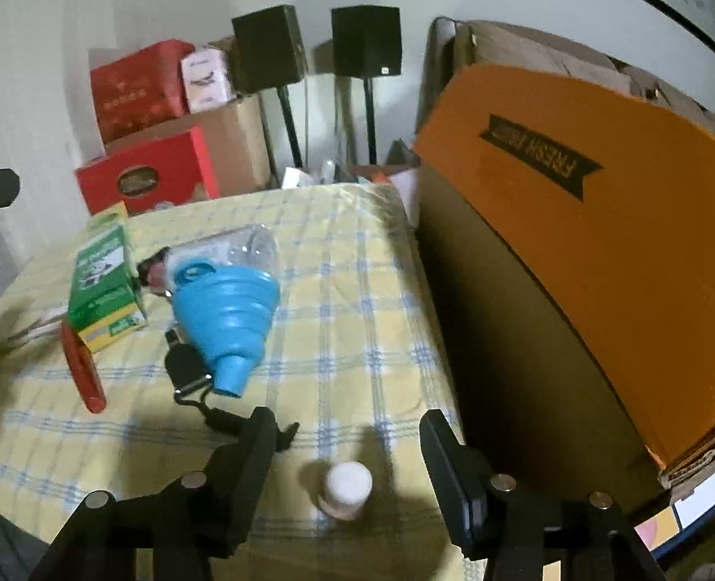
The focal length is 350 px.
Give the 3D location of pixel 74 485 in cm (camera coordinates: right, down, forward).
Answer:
(-16.5, 10.8, 12.3)

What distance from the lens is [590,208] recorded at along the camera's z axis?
110mm

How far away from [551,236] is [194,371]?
0.199m

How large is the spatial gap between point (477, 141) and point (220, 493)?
22.1 centimetres

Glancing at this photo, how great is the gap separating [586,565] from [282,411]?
156 mm

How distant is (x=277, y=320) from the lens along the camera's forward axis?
0.227m

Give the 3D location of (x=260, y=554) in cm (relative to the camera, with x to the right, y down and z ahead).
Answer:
(-4.1, 11.1, 11.0)

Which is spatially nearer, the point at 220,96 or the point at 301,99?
the point at 220,96

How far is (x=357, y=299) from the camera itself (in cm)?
24.0

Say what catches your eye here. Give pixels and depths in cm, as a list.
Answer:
- worktop (355, 300): 23.9 cm
- orange cardboard box (607, 267): 9.9 cm
- blue collapsible funnel (226, 317): 17.7 cm
- small white-capped bottle (348, 490): 11.0 cm

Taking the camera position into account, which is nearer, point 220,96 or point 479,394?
point 479,394

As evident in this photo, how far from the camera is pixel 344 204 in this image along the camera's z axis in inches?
14.20

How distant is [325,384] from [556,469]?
128 millimetres

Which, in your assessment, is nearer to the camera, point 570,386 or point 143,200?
point 570,386

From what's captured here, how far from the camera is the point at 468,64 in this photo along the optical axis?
2.581 ft

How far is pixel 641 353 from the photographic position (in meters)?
0.079

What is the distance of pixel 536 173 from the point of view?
142mm

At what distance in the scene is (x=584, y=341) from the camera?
0.105 m
